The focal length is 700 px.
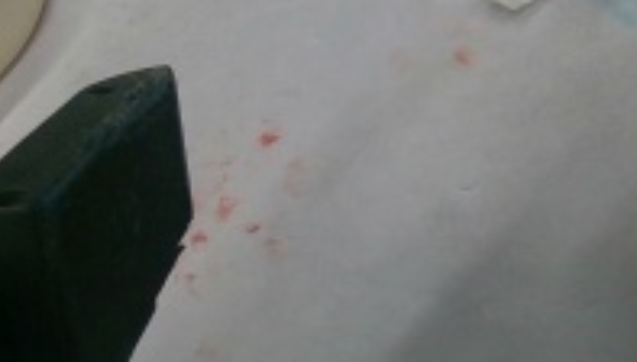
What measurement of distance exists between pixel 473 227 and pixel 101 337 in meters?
0.068

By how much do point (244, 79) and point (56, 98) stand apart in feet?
0.189

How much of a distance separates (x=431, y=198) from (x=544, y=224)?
2.2cm

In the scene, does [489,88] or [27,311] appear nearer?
[27,311]

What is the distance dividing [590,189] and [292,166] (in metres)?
0.061

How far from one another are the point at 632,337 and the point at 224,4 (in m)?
0.126

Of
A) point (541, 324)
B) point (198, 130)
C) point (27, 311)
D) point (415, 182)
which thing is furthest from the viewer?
point (198, 130)

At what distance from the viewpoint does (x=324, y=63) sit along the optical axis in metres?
0.158

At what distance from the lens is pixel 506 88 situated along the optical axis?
0.443 feet

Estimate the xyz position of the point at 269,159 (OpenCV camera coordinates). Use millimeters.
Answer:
(-10, -5, 153)

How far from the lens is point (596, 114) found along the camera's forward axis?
0.124 metres

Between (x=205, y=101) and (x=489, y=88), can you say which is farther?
(x=205, y=101)

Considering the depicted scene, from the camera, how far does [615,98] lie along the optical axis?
0.124 meters

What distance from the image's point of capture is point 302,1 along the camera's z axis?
170 mm

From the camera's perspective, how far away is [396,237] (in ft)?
0.433

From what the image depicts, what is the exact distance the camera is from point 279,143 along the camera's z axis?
0.154m

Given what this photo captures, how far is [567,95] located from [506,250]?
0.033 metres

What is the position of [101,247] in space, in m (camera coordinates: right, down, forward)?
(-0.024, 0.007, 0.084)

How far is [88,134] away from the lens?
87mm

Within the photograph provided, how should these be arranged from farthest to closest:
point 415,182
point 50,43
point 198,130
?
point 50,43
point 198,130
point 415,182

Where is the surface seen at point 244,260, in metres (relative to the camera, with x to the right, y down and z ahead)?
(-0.014, 0.016, 0.145)

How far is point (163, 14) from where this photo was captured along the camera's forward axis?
0.190 m
